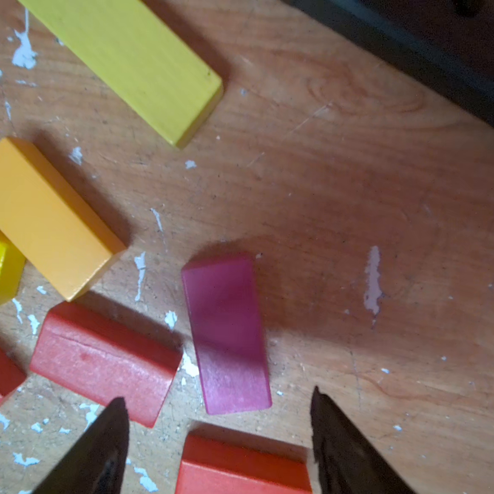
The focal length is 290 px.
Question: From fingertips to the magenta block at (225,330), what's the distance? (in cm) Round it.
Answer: 3

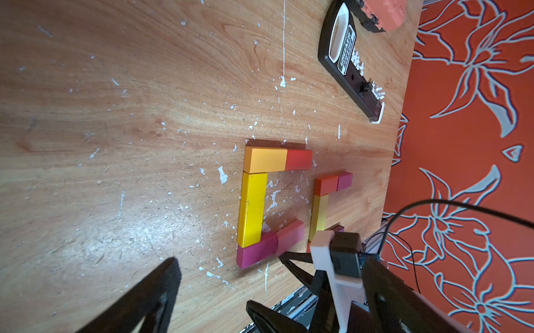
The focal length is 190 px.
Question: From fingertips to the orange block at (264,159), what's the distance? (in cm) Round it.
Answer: 15

